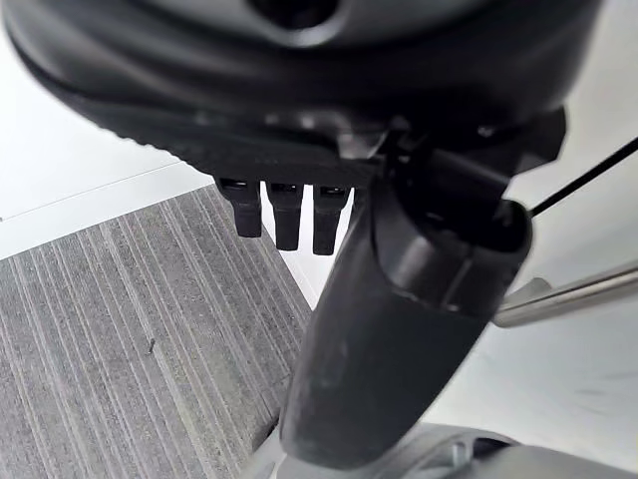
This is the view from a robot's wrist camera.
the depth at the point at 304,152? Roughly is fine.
The point at 304,152 sits about 2 in away.
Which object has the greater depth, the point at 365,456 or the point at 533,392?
I think the point at 533,392.
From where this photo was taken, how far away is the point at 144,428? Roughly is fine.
The point at 144,428 sits about 20 in away.
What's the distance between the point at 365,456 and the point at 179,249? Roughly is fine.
It comes to 25 in.
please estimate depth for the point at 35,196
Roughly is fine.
Somewhere near 19 in.
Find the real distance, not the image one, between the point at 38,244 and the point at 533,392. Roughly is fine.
31 in
